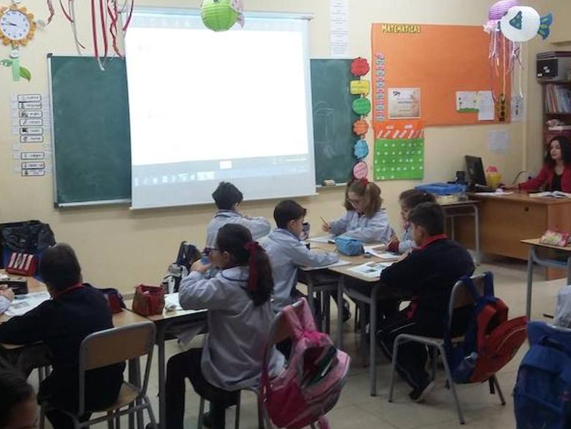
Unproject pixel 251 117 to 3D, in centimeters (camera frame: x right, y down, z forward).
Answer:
(-32, -91, 682)

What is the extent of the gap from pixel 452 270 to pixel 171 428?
171 cm

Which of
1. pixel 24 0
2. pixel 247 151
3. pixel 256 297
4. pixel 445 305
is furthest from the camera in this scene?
pixel 247 151

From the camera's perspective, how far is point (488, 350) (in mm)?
3891

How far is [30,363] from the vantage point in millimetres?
3291

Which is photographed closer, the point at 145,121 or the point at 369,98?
the point at 145,121

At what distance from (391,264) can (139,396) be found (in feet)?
6.17

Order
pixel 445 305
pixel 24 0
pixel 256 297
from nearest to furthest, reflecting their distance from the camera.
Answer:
pixel 256 297, pixel 445 305, pixel 24 0

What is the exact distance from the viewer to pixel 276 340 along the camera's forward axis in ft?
11.1

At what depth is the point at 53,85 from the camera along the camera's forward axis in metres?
5.89

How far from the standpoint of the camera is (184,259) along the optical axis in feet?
15.8

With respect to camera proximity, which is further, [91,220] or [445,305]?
[91,220]

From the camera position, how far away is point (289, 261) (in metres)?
4.36

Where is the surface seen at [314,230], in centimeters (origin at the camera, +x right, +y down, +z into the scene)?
(28, 15, 717)

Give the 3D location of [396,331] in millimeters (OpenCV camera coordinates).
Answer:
(624, 656, 4240)

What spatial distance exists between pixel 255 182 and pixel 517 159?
347cm

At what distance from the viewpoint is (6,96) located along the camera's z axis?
5722 mm

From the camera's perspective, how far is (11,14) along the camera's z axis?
5.66 meters

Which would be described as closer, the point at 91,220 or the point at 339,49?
the point at 91,220

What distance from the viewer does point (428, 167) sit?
8.05 metres

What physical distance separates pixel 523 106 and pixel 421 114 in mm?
1508

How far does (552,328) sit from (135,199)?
13.5 ft

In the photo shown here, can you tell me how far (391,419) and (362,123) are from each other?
3.97m
